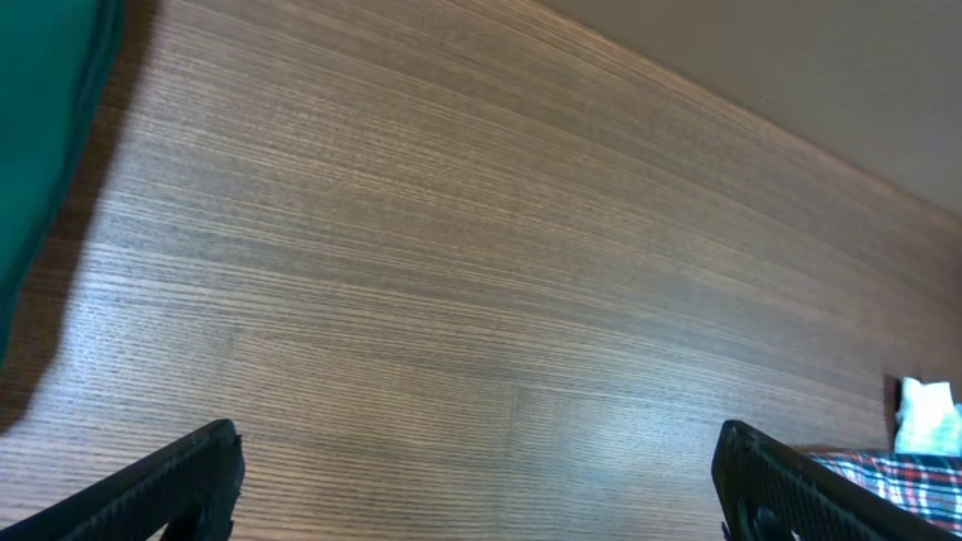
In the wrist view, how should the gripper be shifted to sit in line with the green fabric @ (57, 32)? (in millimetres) left 182 mm; up 73 mm
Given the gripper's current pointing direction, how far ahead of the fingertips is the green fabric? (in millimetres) 161 mm
